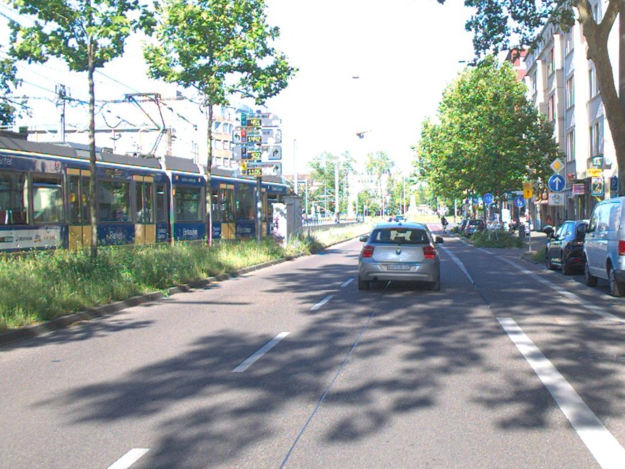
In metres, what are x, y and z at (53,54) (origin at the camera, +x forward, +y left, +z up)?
(20.14, 5.35, 3.57)

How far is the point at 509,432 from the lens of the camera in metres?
6.66

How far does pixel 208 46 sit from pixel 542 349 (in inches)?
823

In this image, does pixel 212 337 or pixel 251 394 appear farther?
pixel 212 337

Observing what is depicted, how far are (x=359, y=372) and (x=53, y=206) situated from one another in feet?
59.1

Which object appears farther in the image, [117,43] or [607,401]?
[117,43]

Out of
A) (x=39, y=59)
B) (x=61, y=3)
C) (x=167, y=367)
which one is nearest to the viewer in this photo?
(x=167, y=367)

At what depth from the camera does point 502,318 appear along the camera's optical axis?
46.8 feet

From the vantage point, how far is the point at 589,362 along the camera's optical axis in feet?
32.3

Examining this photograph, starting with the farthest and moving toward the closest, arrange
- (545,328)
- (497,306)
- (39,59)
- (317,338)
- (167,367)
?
(39,59) → (497,306) → (545,328) → (317,338) → (167,367)

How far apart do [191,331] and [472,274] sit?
535 inches

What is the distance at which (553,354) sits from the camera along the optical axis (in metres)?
10.4

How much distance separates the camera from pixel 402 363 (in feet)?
32.6

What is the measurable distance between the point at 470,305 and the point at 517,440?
10089 mm

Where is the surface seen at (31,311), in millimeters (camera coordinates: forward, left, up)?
(12788, 3656, -964)

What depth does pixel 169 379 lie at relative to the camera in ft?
29.7

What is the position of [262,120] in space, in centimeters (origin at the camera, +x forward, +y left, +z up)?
(3511, 183, 403)

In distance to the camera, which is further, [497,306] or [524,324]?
[497,306]

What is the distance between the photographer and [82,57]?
20.9 m

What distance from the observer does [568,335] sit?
12242 mm

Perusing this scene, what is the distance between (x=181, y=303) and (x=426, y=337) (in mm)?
5951

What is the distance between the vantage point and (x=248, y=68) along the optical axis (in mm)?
29263

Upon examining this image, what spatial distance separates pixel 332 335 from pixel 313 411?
4.95 metres
